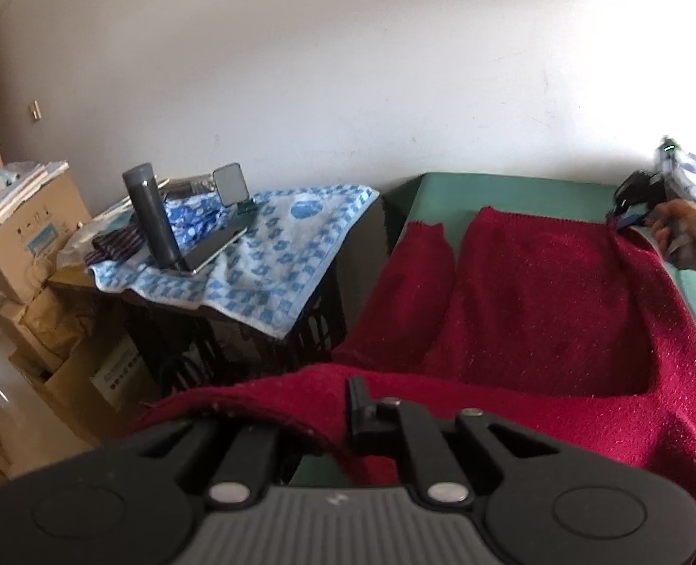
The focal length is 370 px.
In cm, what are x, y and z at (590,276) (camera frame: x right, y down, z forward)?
(33.5, -0.9, 44.7)

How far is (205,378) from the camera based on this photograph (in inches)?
48.05

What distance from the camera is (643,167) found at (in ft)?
2.132

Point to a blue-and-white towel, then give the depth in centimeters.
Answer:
[269, 241], 68.9 centimeters

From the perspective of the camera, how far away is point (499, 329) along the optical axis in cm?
40.3

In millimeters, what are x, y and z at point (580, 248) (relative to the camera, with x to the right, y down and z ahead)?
(358, -54, 504)

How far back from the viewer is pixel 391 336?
428 mm

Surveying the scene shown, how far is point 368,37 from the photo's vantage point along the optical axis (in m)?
0.682

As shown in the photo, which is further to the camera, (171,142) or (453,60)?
(171,142)

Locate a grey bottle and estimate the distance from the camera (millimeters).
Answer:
[154, 211], 630 millimeters

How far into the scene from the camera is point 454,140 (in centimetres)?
77.3

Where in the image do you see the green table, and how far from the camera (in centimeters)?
[503, 192], 70.8 centimeters

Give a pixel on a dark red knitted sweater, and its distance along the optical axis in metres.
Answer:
[543,302], 0.425 metres

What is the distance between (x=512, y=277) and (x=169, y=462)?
485 mm

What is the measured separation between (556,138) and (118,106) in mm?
1209

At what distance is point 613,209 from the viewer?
58.4 cm

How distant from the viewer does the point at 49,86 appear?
0.921 m

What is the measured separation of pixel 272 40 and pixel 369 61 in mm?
236

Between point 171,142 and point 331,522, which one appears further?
point 171,142

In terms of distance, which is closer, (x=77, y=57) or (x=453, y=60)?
(x=453, y=60)

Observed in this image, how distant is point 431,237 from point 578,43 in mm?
544
